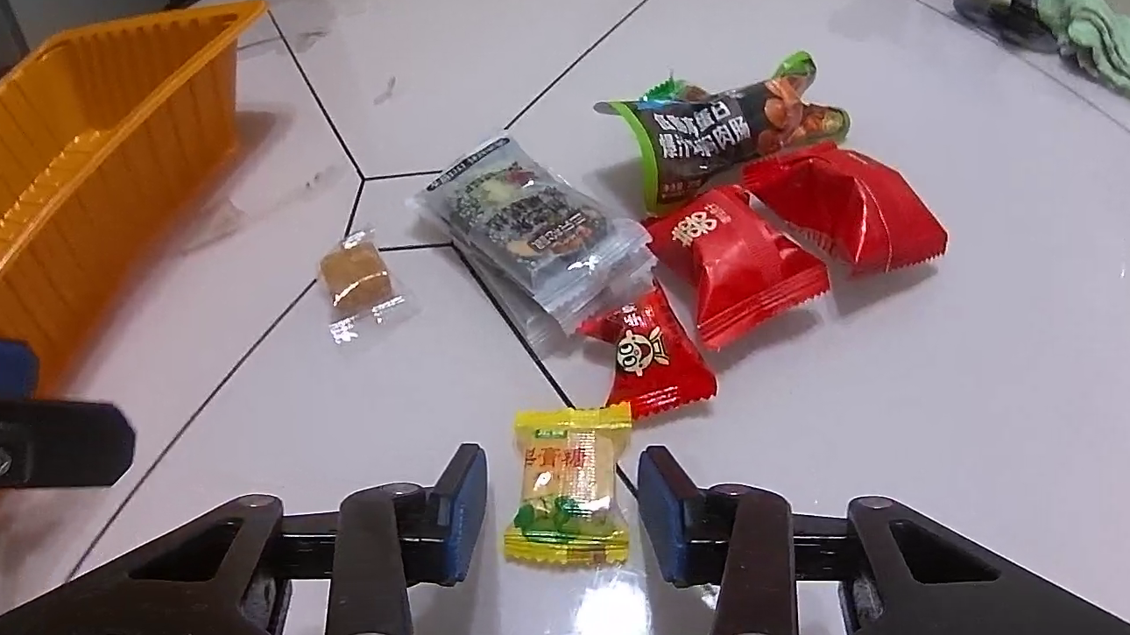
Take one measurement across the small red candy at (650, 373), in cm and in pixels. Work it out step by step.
Physical size ≈ 3.3 cm
Opposite edges: (613, 312), (673, 410)
Size in pixels = √((673 − 613)² + (410 − 312)²) = 115 px
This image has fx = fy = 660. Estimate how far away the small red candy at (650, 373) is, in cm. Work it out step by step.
Distance = focal length × physical size ÷ size in pixels = 660 × 3.3 ÷ 115 = 18.9 cm
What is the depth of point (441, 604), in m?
0.16
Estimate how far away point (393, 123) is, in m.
0.30
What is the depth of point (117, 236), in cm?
22.9
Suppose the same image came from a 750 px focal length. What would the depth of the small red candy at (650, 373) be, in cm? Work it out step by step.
Distance = focal length × physical size ÷ size in pixels = 750 × 3.3 ÷ 115 = 21.5 cm
